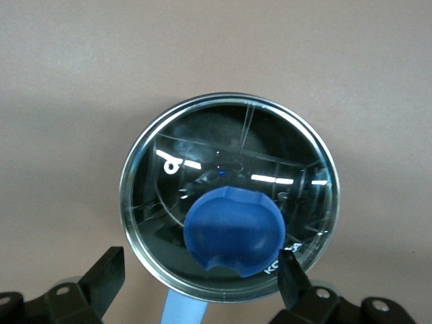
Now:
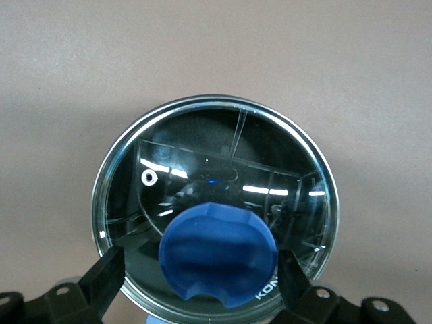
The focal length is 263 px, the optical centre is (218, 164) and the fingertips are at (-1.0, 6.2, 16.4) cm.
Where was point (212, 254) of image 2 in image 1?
[229, 231]
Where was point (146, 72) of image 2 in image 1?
[161, 71]
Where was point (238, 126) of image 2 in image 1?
[246, 120]
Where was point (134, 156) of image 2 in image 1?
[151, 149]
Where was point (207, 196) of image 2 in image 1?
[222, 183]
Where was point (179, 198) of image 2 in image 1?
[197, 185]
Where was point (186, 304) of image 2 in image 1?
[203, 281]
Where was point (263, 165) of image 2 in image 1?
[270, 156]
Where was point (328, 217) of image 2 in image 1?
[329, 203]
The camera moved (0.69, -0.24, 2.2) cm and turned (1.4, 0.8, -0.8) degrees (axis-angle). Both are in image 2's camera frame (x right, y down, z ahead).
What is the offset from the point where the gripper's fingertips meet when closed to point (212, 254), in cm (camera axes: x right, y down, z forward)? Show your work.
In image 1: (229, 231)
Lens distortion: small
With the camera's turn undone = (229, 231) rotated by (-1.4, -0.8, 0.8) degrees = (224, 238)
Parallax in y = 238 - 254 = -16 px
Pixels from centre = 238 - 164 = 74 px
Depth = (focal length * move down - pixels from centre * move ahead) / parallax = (263 * (-0.24) - 74 * 2.2) / (-16) = (-63.12 - 162.8) / (-16) = -225.92 / (-16) = 14.1 cm
Right of the camera = (x - centre x) * depth / focal length = (212 - 218) * 14.1 / 263 = -0.3 cm
Down from the camera = (y - centre y) * depth / focal length = (254 - 164) * 14.1 / 263 = 4.8 cm
From the fingertips = (right, down, depth) - fingertips = (-0.3, 4.8, 14.1) - (-1.0, 6.2, 16.4) = (0.7, -1.4, -2.3) cm
Between the fingers? maybe
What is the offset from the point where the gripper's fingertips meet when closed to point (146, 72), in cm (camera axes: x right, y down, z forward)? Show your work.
In image 1: (161, 71)
Lens distortion: small
With the camera's turn undone = (161, 71) rotated by (-1.4, -0.8, 0.8) degrees = (159, 77)
Parallax in x = 159 - 146 = 13 px
Pixels from centre = 159 - 218 = -59 px
Depth = (focal length * move right - pixels from centre * move ahead) / parallax = (263 * 0.69 - (-59) * 2.2) / 13 = (181.47 - (-129.8)) / 13 = 311.27 / 13 = 23.9 cm
Right of the camera ~ -6.6 cm
Down from the camera ~ -8.5 cm
From the fingertips = (right, down, depth) - fingertips = (-6.6, -8.5, 23.9) - (-1.0, 6.2, 16.4) = (-5.6, -14.7, 7.5) cm
Between the fingers? no
